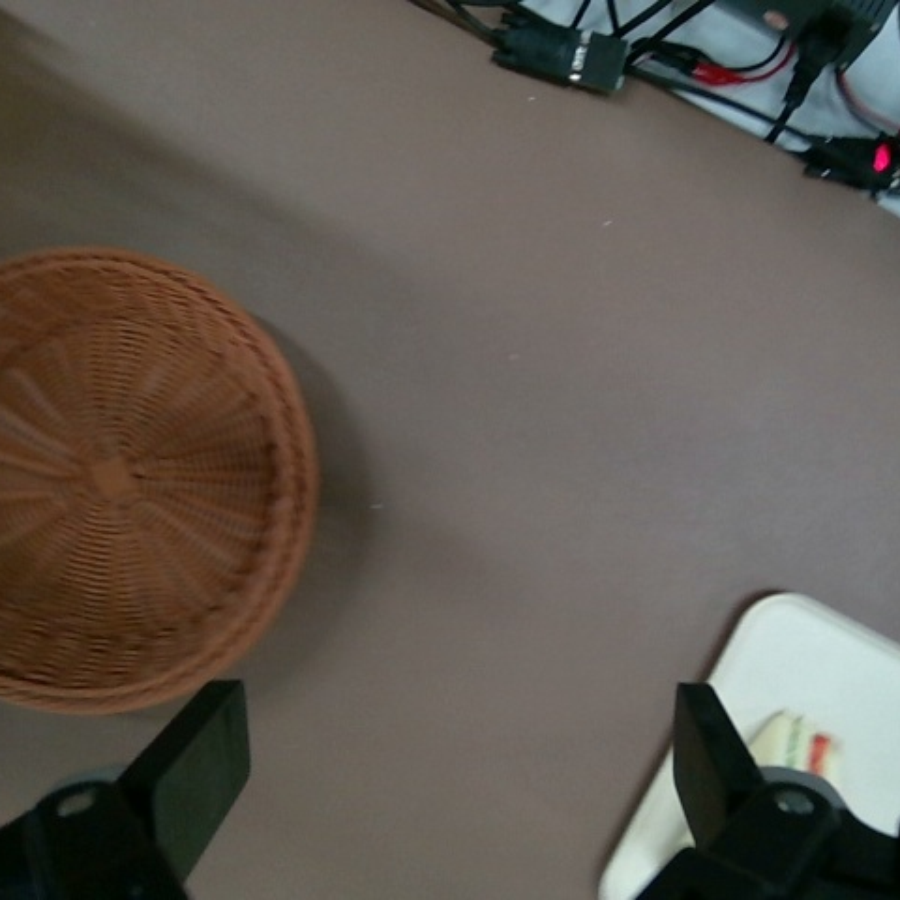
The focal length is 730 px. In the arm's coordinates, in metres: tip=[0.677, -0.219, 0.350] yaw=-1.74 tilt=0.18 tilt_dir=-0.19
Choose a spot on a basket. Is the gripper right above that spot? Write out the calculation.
Basket: pixel (96, 479)
Going straight down, the gripper lands at: (499, 540)
Gap right in the image ~ -0.272 m
Gap up in the image ~ 0.046 m
Image right, in the arm's axes = (cos(yaw), sin(yaw)) = (cos(-1.74), sin(-1.74)) = (-0.168, -0.986)
Image up, in the arm's axes = (-sin(yaw), cos(yaw)) = (0.986, -0.168)
Move = gap right * image right + gap up * image up = -0.272 * (-0.168, -0.986) + 0.046 * (0.986, -0.168) = (0.091, 0.260) m
Target = tip + move = (0.677, -0.219) + (0.091, 0.260) = (0.768, 0.041) m
Length of the move = sqrt(0.091**2 + 0.260**2) = 0.275 m
Lined up (within 0.02 m)? 0.275 >= 0.02, so no
